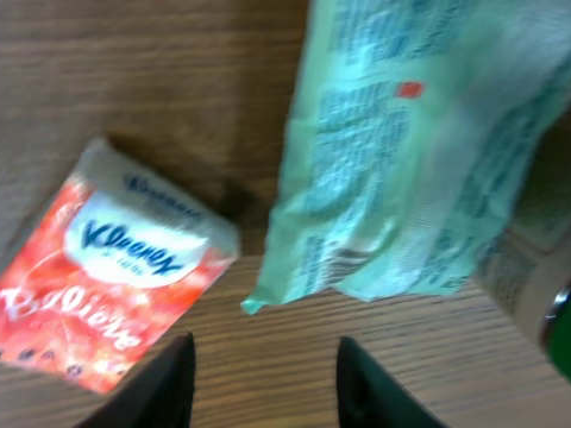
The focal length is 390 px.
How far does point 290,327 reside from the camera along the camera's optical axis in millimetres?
175

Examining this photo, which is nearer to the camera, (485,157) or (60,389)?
(485,157)

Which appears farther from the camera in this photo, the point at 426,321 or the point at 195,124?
the point at 426,321

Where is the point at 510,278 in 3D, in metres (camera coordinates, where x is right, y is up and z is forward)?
(0.067, -0.019, 0.117)

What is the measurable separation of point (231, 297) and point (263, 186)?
0.172 feet

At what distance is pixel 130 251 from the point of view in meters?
0.103

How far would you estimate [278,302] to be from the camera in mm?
127

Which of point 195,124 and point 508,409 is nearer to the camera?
point 195,124

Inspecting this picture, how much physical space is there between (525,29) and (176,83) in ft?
0.296

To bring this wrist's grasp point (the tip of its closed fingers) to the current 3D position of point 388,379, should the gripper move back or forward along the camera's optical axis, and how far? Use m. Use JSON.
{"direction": "back", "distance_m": 0.024}

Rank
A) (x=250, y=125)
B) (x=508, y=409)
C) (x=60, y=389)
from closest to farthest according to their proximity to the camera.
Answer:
(x=250, y=125), (x=60, y=389), (x=508, y=409)

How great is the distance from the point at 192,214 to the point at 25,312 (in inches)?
2.23

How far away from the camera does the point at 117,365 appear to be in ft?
0.422

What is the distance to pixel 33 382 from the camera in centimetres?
15.8

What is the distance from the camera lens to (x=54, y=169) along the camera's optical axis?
0.112 metres

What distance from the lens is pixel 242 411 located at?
204mm

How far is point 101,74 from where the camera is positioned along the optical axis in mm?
101

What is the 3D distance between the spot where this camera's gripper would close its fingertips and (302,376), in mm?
115

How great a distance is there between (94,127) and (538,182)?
128 millimetres

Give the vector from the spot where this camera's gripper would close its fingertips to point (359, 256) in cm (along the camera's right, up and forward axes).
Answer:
(2.7, 2.2, 2.2)

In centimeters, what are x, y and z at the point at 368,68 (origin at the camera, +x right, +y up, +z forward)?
(1.9, 3.5, 9.2)

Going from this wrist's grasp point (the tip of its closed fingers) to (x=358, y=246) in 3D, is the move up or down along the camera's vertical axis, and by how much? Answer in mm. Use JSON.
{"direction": "up", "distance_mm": 25}

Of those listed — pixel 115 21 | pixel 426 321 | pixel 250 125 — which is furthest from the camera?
pixel 426 321

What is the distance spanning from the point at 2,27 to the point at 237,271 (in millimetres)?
104

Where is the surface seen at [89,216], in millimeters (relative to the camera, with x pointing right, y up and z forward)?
(-50, -1, 96)

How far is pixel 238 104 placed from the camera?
0.114 meters
